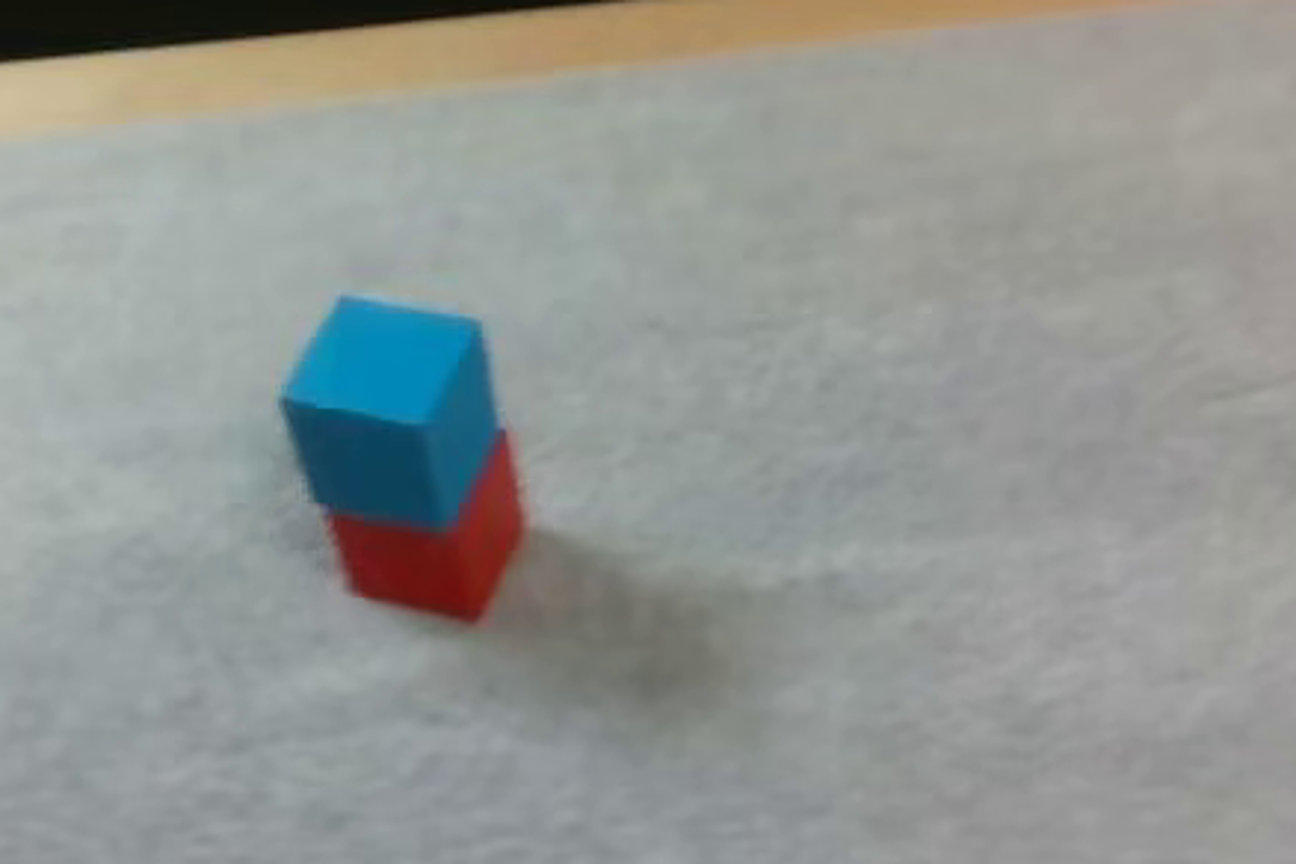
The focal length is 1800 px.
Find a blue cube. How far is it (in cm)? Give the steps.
Location: (392, 418)
Edges: (282, 393), (495, 433)
Apparent size = √((495 − 282)² + (433 − 393)²) = 217 px
Actual size ≈ 5.6 cm
Distance = focal length × actual size ÷ apparent size = 1800 × 5.6 ÷ 217 = 46.5 cm
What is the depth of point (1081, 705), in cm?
45.7
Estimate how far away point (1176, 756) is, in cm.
44.6
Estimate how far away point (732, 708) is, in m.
0.462
